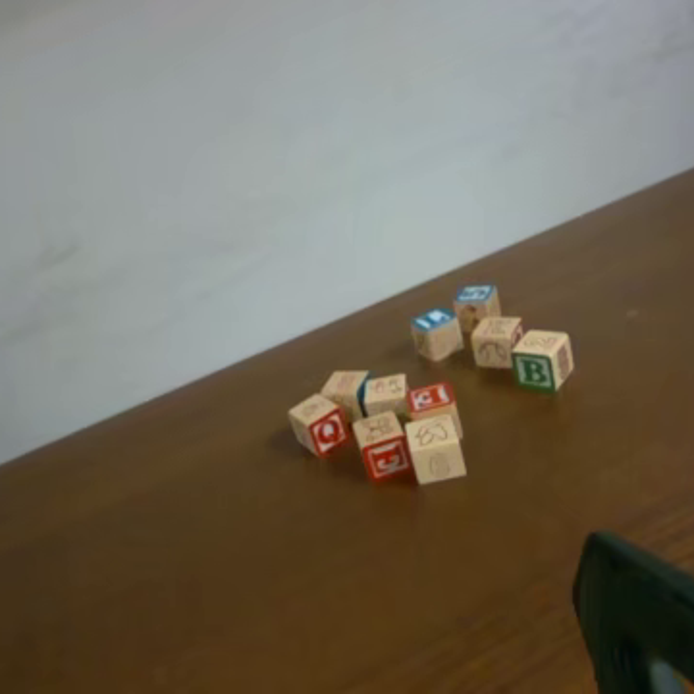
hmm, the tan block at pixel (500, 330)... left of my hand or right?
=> It's right for the tan block at pixel (500, 330).
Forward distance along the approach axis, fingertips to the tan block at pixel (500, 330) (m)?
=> Approximately 0.366 m.
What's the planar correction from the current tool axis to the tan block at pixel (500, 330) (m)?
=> Go 0.173 m right and 0.126 m down.
